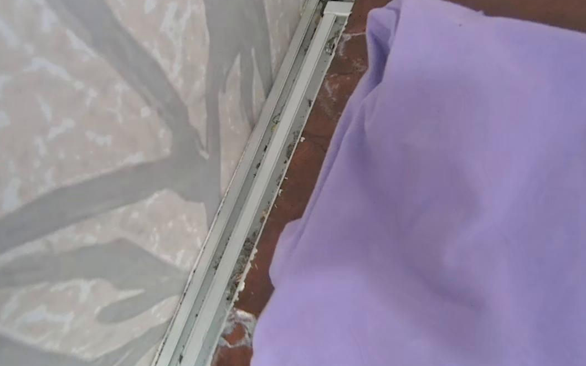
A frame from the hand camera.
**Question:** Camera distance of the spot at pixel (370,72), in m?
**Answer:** approx. 0.207 m

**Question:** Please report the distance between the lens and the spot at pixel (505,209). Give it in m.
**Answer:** approx. 0.162 m

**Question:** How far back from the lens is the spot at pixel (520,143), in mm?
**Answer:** approx. 165 mm

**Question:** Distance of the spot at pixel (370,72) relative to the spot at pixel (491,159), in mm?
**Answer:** approx. 75 mm

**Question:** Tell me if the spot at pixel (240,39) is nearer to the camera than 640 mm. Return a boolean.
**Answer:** true

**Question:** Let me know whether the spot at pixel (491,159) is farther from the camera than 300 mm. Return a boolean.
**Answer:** false

